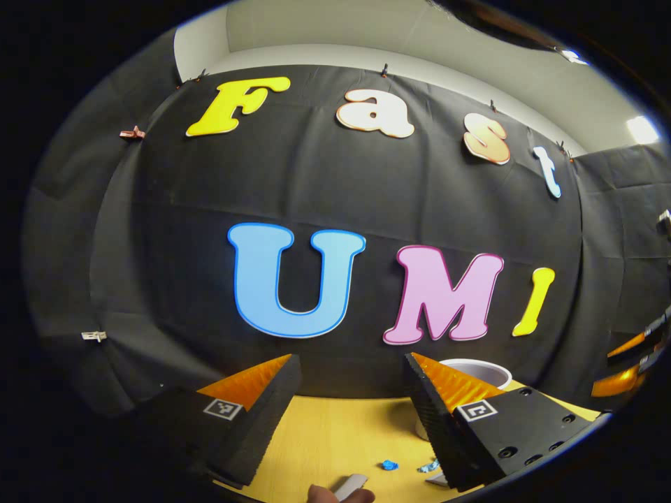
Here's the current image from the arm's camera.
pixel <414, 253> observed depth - 0.486 m.
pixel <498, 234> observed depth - 0.492 m.
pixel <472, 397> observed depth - 0.069 m.
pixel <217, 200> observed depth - 0.473 m.
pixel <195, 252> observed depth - 0.481 m.
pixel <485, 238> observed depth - 0.493 m.
